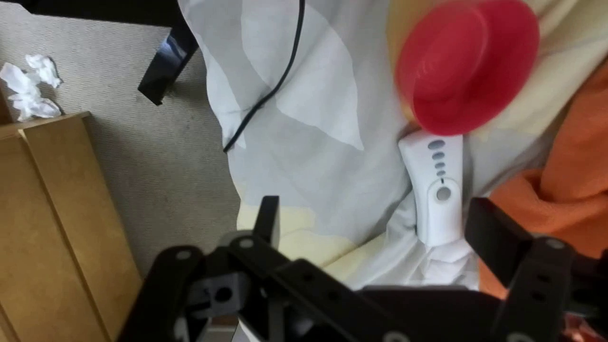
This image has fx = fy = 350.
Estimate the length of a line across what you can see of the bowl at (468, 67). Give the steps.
True size: about 11.5 cm
Edge pixels: (395, 67), (532, 67)
Size in pixels = 532 - 395 = 137 px
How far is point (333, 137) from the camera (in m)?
0.360
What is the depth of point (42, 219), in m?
0.968
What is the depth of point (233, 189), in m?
1.218
